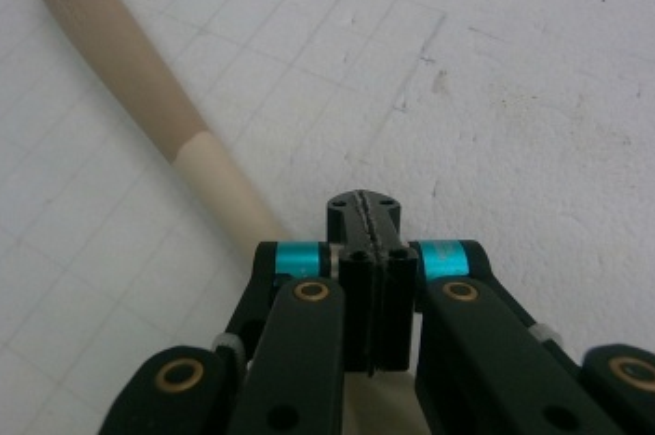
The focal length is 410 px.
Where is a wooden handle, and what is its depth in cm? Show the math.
Pixel: (99, 26)
Edges: (142, 129), (186, 97)
Size in pixels = √((186 − 142)² + (129 − 97)²) = 54 px
Physical size ≈ 1.8 cm
Depth = focal length × physical size / size in pixels = 410 × 1.8 / 54 = 13.7 cm
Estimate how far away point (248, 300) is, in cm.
7.2
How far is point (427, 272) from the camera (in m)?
0.074
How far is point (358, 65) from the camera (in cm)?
14.2
